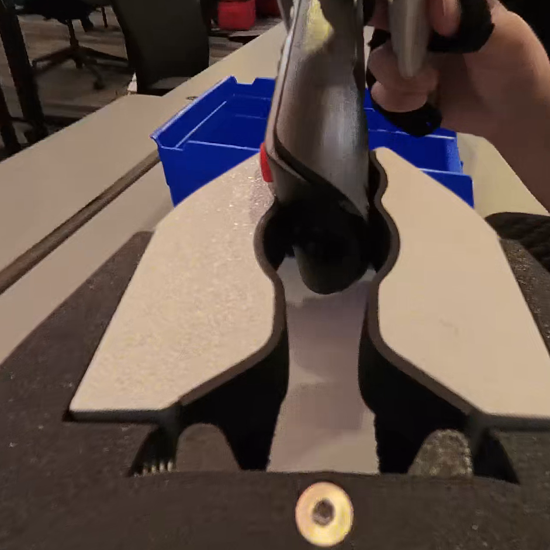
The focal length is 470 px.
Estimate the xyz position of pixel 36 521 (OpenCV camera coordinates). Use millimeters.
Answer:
(-25, 25, 61)

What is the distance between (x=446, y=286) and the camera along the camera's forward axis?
82 mm

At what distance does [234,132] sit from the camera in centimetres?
59.9

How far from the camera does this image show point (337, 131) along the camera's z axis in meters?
0.10

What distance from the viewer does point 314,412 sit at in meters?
0.32

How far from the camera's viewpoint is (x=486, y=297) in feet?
0.26

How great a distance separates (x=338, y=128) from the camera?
0.10 m

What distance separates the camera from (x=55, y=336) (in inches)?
3.15

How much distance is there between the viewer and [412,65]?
18.0 cm

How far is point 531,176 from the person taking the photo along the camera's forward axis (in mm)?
297
